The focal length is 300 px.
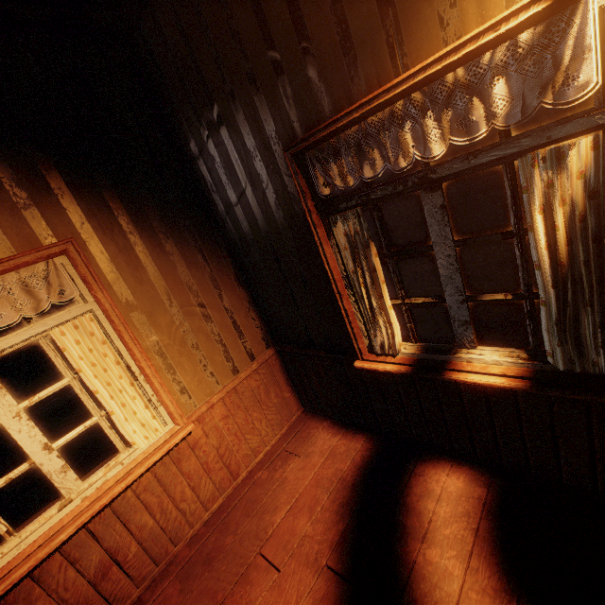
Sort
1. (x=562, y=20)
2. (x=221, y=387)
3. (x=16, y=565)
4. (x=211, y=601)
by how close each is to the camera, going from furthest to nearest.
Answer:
(x=221, y=387) → (x=211, y=601) → (x=16, y=565) → (x=562, y=20)

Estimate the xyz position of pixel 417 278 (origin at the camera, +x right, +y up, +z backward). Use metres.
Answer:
(3.23, 0.68, -8.50)

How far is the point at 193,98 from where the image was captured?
2291mm

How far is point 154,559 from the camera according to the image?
2301mm

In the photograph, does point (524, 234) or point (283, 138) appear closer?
point (524, 234)

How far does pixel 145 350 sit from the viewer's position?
7.71 feet

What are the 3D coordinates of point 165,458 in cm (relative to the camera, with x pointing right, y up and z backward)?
(-108, -123, -239)

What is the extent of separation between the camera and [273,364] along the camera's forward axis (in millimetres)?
3176

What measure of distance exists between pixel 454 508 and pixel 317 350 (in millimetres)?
1487

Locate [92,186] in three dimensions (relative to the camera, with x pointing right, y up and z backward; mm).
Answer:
(-1494, 822, -2148)

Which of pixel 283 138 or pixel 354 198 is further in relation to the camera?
pixel 283 138

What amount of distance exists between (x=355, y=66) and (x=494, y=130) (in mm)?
11971

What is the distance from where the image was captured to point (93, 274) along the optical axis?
2059 mm

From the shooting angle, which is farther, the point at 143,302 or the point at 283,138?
the point at 143,302

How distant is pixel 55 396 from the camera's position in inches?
425

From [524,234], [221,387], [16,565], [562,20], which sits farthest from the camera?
[221,387]

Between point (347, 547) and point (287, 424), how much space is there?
4.57ft

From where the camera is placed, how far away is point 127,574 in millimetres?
2170

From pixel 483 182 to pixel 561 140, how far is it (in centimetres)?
1212

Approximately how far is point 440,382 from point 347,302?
0.83 metres

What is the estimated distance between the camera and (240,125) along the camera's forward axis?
2127 mm

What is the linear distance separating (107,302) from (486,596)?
2.81 meters

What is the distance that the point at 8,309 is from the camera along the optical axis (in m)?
1.78
